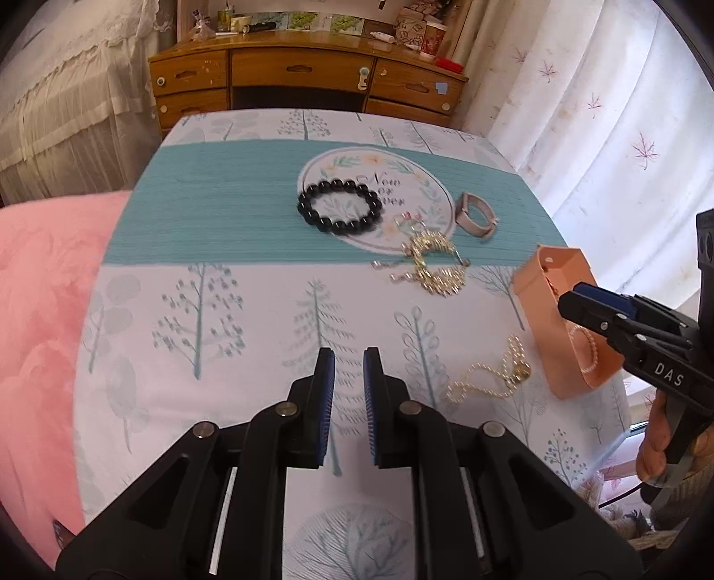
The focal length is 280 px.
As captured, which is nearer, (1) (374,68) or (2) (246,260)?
(2) (246,260)

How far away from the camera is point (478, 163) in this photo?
435mm

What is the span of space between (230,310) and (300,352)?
0.069 metres

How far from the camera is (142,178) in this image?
0.282 meters

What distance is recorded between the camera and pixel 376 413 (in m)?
0.079

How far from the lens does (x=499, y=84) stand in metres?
0.588

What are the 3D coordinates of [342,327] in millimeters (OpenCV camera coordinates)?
(-6, 39, 223)

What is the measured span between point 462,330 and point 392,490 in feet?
0.507

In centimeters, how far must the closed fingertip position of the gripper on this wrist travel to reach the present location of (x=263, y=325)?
10.7

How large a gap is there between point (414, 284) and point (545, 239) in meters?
0.275

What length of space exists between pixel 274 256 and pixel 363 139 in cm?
26.6

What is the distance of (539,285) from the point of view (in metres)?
0.241

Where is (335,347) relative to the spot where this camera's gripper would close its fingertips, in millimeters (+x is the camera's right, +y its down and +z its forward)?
(-11, 18, 82)

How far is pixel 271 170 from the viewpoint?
31.9 centimetres

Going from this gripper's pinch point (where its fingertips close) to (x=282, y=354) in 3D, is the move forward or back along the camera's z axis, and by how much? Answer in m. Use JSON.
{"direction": "forward", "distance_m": 0.072}

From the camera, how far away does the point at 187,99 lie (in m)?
0.726

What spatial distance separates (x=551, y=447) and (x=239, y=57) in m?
1.184

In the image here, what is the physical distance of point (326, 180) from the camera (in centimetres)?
30.4

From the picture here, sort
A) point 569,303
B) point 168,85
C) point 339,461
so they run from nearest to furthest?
point 569,303 → point 339,461 → point 168,85

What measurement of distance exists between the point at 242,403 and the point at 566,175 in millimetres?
713

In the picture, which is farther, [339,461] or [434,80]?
[434,80]

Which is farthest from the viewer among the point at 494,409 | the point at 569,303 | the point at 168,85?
the point at 168,85

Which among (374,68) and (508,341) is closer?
(508,341)

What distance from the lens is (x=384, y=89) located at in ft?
2.611

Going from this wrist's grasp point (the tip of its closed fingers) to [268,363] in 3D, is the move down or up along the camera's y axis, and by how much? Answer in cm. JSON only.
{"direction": "down", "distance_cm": 2.8}

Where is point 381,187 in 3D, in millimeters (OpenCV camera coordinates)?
(40, -118, 332)

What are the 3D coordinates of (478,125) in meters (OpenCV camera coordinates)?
(0.423, -0.511, 0.728)
